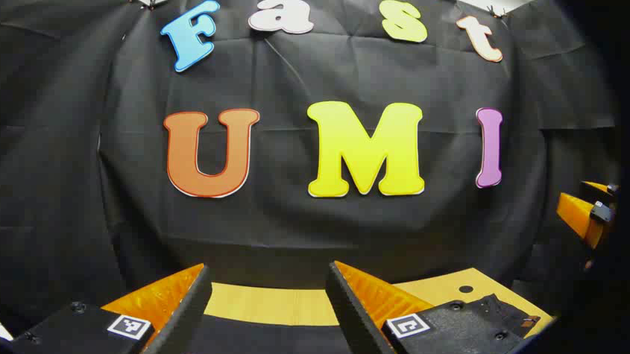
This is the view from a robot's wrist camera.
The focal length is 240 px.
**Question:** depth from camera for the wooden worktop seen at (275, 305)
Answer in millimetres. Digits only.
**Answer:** 564

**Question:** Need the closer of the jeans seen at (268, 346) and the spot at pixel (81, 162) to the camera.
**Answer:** jeans seen at (268, 346)

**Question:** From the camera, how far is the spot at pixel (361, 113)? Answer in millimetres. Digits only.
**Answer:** 637

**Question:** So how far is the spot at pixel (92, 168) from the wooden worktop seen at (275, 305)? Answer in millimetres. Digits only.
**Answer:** 764

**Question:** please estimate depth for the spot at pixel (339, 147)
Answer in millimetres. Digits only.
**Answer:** 633

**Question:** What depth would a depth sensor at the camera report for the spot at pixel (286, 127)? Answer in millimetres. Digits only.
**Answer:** 647

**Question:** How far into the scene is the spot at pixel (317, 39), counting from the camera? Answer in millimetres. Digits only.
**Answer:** 641

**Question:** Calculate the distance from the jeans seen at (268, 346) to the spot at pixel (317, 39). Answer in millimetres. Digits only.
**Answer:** 939

